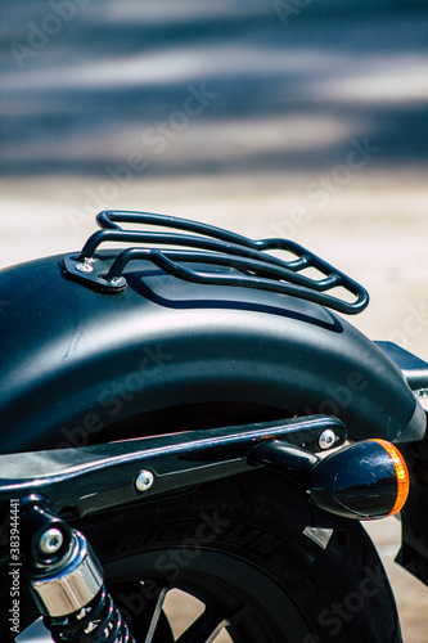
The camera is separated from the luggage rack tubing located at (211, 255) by 1.196 meters.
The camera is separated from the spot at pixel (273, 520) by 1.173 meters.
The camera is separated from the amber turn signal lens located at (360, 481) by 1.090 meters.
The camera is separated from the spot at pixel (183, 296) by 1.162 meters.
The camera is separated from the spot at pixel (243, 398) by 1.166 meters.
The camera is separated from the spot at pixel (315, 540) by 1.187 meters.
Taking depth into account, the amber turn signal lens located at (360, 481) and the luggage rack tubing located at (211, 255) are 0.249 meters apart.
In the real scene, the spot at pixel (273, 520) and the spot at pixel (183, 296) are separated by 0.211 meters, point to point.
